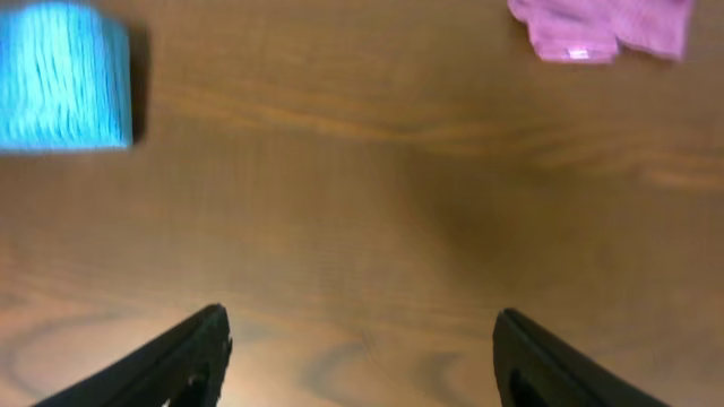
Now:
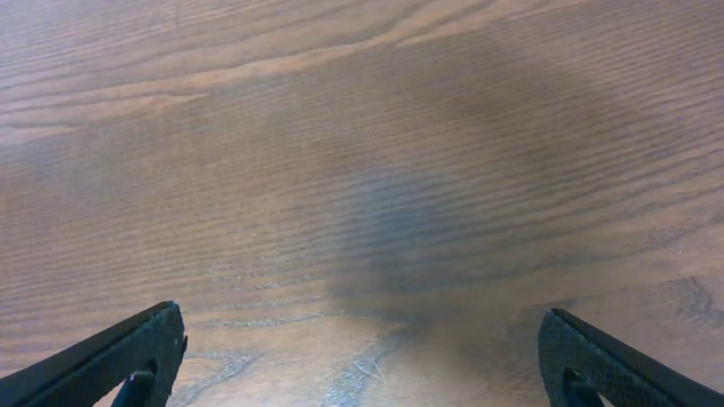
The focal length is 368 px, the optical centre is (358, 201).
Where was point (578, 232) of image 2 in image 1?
[476, 316]
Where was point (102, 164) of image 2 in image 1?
[179, 152]
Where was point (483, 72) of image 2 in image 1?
[462, 192]
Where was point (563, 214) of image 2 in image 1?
[472, 303]
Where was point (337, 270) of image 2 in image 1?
[330, 292]
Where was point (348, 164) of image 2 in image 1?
[358, 223]
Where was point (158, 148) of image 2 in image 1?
[226, 157]
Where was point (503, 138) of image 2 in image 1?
[458, 242]
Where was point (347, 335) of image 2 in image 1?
[325, 334]
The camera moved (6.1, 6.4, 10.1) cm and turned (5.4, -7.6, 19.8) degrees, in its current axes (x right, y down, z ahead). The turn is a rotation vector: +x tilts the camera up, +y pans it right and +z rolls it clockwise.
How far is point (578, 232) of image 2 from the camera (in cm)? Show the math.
Match in image 1: (476, 316)
Lens distortion: small
With the camera's turn undone = (476, 316) rotated by (-5.4, 7.6, -19.8) degrees = (578, 302)
Shift in y = 302 - 232 = 70 px
Pixels from centre = 302 - 201 = 101 px
Depth = (focal length * move down - pixels from centre * move ahead) / shift = (368 * 6.4 - 101 * 10.1) / 70 = (2355.2 - 1020.1) / 70 = 1335.1 / 70 = 19.1 cm
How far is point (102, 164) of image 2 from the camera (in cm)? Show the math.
Match in image 1: (179, 152)
Lens distortion: small
With the camera's turn undone = (179, 152) rotated by (-5.4, 7.6, -19.8) degrees = (235, 240)
Shift in x = 235 - 102 = 133 px
Pixels from centre = 235 - 358 = -123 px
Depth = (focal length * move right - pixels from centre * move ahead) / shift = (368 * 6.1 - (-123) * 10.1) / 133 = (2244.8 - (-1242.3)) / 133 = 3487.1 / 133 = 26.2 cm
